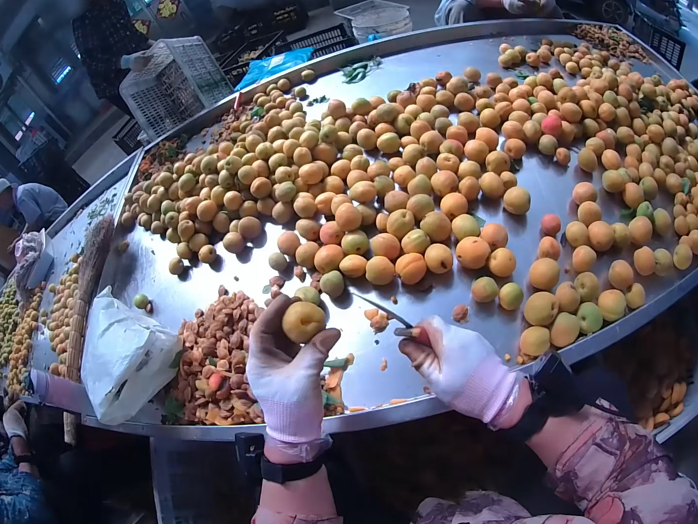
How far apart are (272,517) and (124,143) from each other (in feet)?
10.161

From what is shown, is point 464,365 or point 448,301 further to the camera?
point 448,301

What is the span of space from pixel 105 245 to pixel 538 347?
1071mm

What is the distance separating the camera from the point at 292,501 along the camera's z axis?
24.5 cm

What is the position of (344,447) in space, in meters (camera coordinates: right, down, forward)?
(-0.008, 0.333, 0.476)

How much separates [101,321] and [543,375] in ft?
2.389

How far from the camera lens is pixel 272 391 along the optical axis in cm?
27.2

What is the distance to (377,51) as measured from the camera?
35.69 inches

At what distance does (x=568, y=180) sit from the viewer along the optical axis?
0.518 m

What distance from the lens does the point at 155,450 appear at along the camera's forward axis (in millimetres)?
579

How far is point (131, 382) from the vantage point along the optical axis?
1.455 feet

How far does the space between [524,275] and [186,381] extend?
61.7 centimetres

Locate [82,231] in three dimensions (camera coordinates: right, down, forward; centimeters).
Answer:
(-126.2, -14.5, 103.4)

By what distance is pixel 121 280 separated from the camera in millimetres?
726

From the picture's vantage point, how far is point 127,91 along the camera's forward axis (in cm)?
96.2

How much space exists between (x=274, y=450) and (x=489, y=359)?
9.43 inches

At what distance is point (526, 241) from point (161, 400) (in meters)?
0.782

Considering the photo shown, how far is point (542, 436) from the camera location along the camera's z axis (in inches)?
8.94

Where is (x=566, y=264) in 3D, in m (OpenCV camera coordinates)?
(0.374, 0.004, 0.430)
